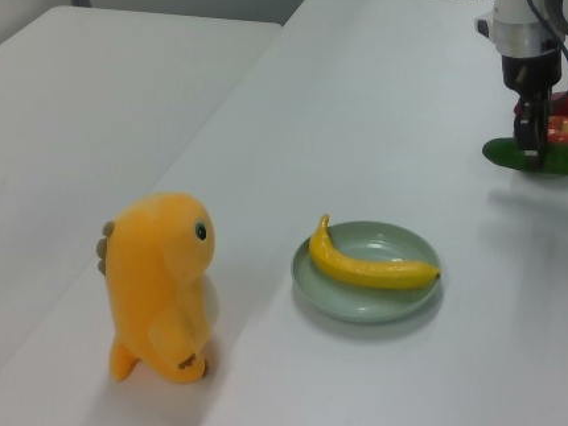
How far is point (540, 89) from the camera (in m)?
1.061
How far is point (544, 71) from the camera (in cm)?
104.7
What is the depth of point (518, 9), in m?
1.000
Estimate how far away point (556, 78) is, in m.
1.062
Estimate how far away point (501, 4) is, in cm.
101.5
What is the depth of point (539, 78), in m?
1.052
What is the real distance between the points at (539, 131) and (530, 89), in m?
0.071
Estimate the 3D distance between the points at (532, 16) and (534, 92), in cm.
11.1
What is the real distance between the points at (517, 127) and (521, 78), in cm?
6.4
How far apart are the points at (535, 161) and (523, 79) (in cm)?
13.2
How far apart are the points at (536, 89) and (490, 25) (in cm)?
10.3
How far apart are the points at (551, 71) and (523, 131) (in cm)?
8.4
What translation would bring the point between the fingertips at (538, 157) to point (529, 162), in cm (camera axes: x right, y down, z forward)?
-2.3, 0.9, -2.9
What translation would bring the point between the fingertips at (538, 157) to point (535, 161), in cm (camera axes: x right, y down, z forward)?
-1.5, 0.8, -3.4
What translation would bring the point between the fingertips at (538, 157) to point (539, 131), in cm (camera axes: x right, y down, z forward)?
-1.8, -3.3, -6.0
